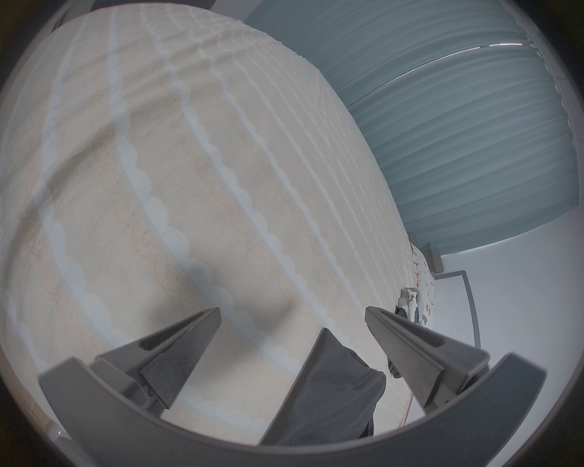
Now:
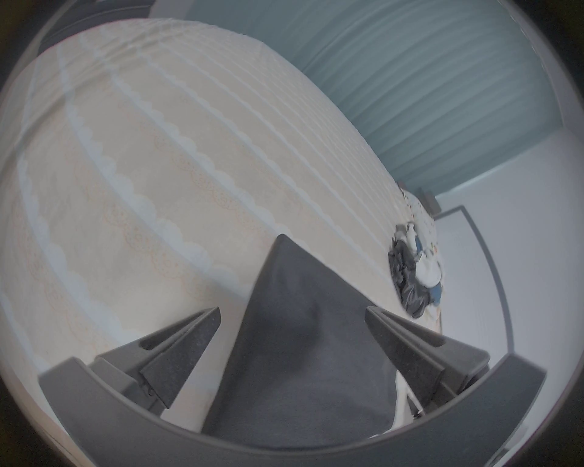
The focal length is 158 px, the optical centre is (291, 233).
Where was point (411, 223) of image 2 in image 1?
[414, 291]
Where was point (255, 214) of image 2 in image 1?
[316, 315]
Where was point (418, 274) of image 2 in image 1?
hidden
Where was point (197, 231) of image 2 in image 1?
[281, 339]
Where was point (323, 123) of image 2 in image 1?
[363, 187]
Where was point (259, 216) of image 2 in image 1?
[319, 315]
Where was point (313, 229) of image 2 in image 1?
[347, 317]
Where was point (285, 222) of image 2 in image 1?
[333, 316]
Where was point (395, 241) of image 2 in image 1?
[398, 308]
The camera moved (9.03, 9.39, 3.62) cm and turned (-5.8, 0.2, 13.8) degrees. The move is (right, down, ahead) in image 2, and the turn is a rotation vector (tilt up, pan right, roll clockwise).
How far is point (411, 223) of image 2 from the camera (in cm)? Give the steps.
Same point in image 1: (414, 291)
Lens distortion: too large to triangulate
Estimated depth ≈ 51.2 cm
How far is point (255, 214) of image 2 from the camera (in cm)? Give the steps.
Same point in image 1: (316, 315)
Lens distortion: too large to triangulate
Estimated depth ≈ 16.0 cm
